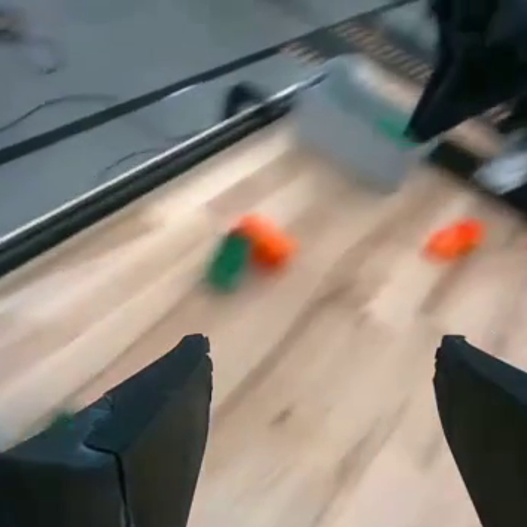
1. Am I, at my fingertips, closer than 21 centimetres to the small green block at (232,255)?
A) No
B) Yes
A) No
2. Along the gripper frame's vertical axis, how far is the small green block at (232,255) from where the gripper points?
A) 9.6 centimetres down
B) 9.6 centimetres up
A) 9.6 centimetres down
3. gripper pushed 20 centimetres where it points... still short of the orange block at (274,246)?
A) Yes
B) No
A) Yes
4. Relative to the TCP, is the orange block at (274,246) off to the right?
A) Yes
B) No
B) No
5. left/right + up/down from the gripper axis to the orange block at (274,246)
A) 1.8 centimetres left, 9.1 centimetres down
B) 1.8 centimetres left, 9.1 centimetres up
A) 1.8 centimetres left, 9.1 centimetres down
